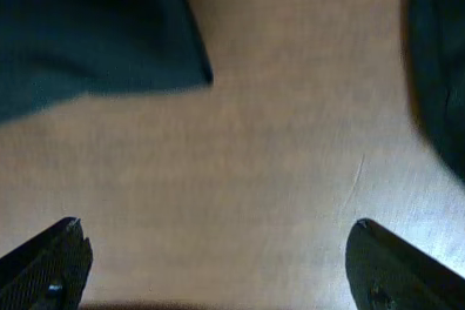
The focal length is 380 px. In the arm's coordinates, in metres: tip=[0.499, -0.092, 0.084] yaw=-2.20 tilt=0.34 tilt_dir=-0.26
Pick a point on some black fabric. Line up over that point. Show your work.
Black fabric: at (69, 24)
Going straight down, the gripper lands at: (240, 150)
Offset right in the picture ≈ -0.078 m
Offset up in the picture ≈ 0.060 m
Picture right, in the arm's axes = (cos(yaw), sin(yaw)) = (cos(-2.20), sin(-2.20)) = (-0.589, -0.808)
Picture up, in the arm's axes = (-sin(yaw), cos(yaw)) = (0.808, -0.589)
Move = offset right × picture right + offset up × picture up = -0.078 × (-0.589, -0.808) + 0.060 × (0.808, -0.589) = (0.094, 0.028) m
New position = tip + move = (0.499, -0.092) + (0.094, 0.028) = (0.593, -0.064) m
Distance to move = √(0.094² + 0.028²) = 0.098 m
Lined up before the move (within 0.02 m)? 0.098 ≥ 0.02, so no
